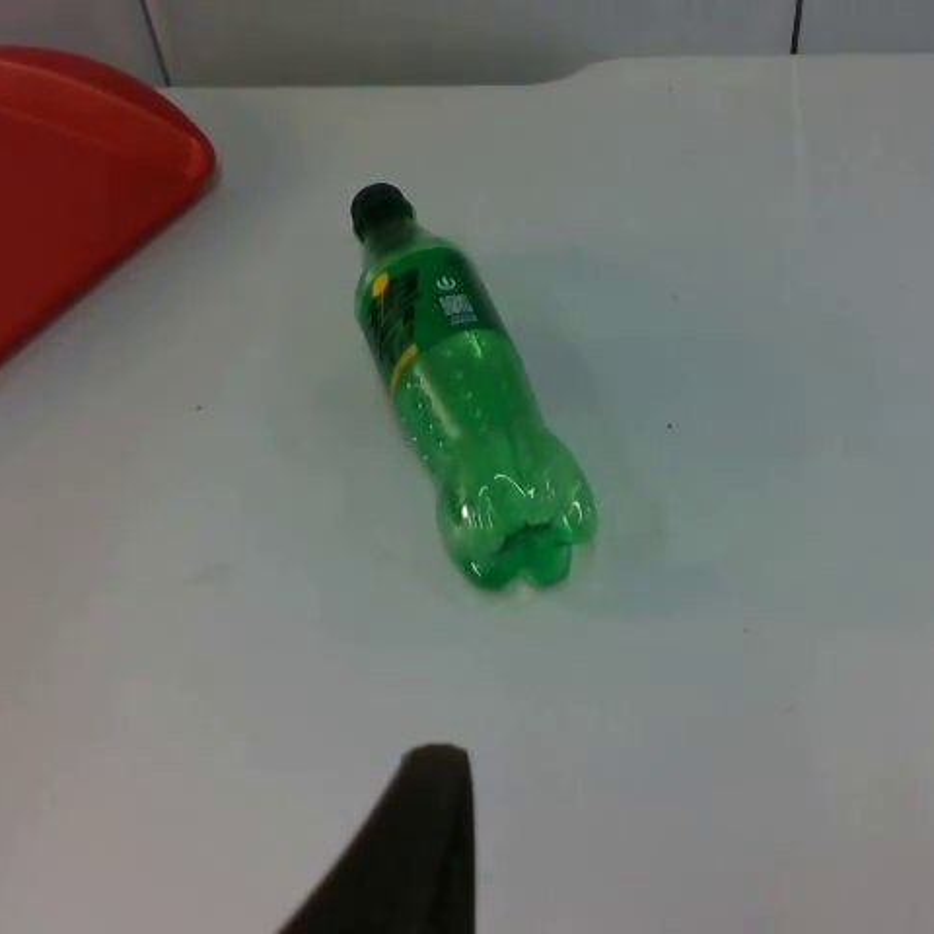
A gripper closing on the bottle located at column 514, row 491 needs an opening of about 2 in.
